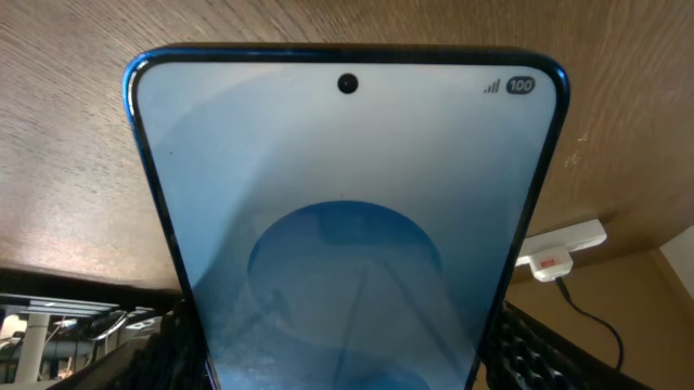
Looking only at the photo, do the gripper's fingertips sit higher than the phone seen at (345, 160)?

No.

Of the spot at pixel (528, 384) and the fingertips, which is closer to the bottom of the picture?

The spot at pixel (528, 384).

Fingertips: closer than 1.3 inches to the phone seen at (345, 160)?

No.

